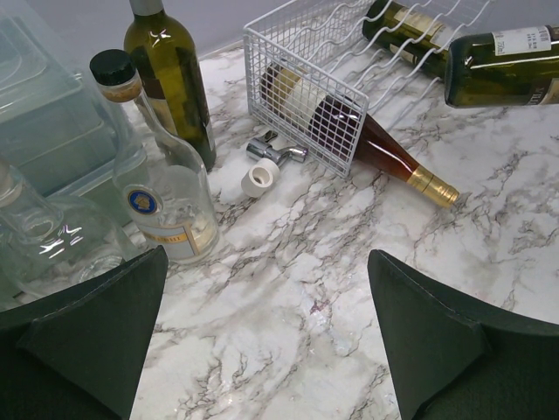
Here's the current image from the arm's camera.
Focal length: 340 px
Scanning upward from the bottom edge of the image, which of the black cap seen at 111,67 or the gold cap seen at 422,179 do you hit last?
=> the black cap
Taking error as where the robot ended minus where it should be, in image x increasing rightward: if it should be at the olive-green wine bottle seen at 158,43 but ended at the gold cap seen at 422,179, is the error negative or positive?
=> positive
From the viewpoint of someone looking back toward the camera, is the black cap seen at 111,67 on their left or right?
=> right
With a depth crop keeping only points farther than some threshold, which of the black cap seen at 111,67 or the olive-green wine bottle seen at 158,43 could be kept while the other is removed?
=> the olive-green wine bottle
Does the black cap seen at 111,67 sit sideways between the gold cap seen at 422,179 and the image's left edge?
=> yes
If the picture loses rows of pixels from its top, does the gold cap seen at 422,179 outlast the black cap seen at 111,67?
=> yes
